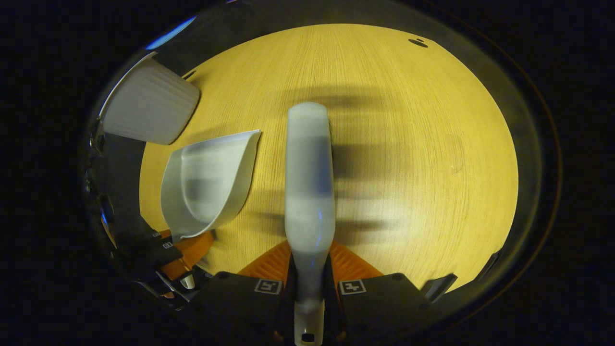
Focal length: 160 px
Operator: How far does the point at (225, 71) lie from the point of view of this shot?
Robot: ~25.4 cm
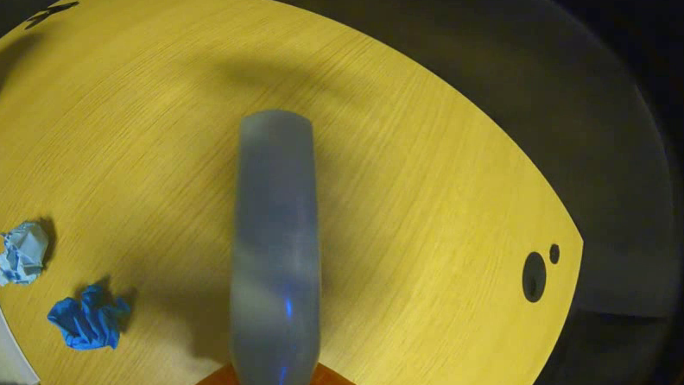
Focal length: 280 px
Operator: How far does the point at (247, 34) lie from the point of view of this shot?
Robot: ~20.9 cm
